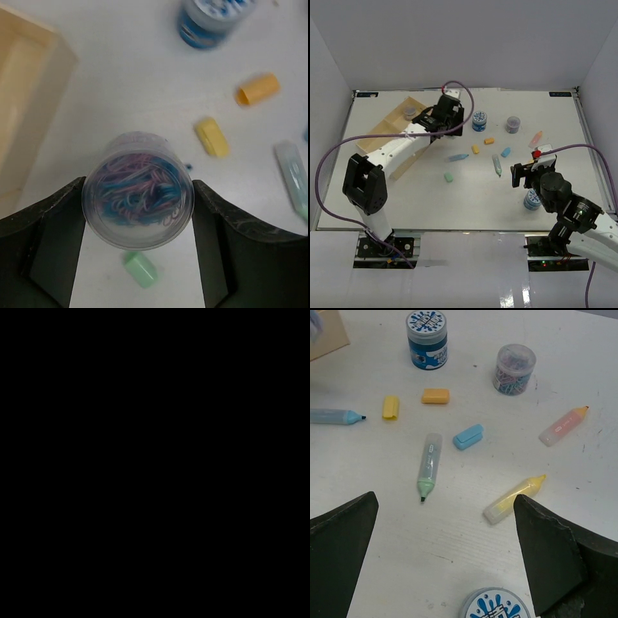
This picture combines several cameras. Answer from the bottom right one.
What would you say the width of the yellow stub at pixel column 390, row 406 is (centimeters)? 2.5 centimeters.
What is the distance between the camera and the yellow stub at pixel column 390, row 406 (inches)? 15.5 inches.
